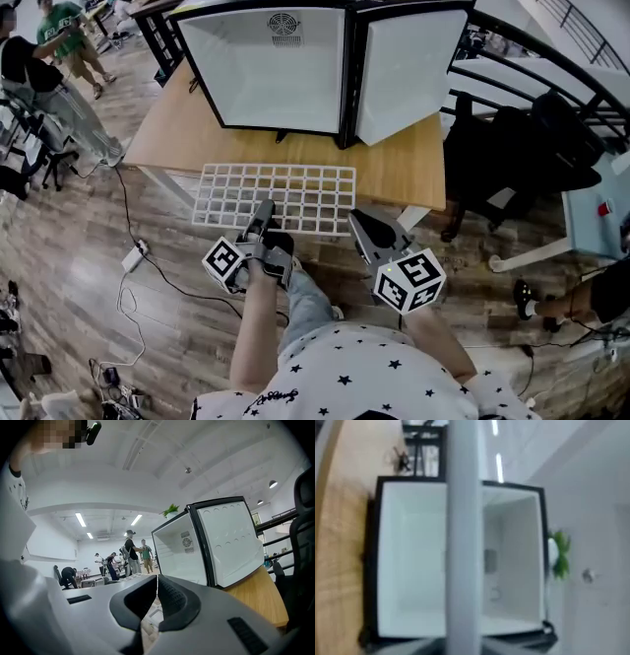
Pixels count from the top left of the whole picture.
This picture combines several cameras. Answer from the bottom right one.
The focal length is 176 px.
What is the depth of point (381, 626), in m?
0.381
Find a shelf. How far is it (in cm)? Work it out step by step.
Pixel: (464, 544)
Endpoints: (446, 552), (483, 552)
Span in the image = 483 - 446 = 37 px
Physical span ≈ 1.5 cm
Depth = focal length · physical span / span in the image = 176 · 1.5 / 37 = 7.1 cm
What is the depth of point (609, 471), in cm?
139.7
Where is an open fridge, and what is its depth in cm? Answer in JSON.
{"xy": [413, 568], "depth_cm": 59.8}
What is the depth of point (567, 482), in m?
1.760
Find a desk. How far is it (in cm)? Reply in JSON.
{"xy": [335, 544], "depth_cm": 27.6}
